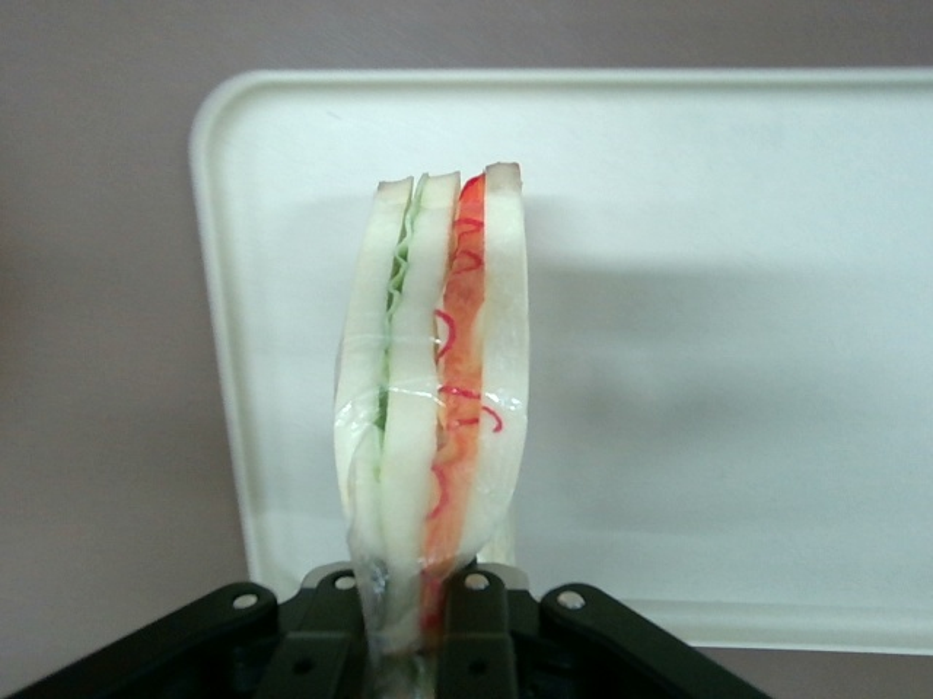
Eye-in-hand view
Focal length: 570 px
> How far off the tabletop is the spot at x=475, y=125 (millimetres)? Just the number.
0
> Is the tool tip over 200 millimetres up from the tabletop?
No.
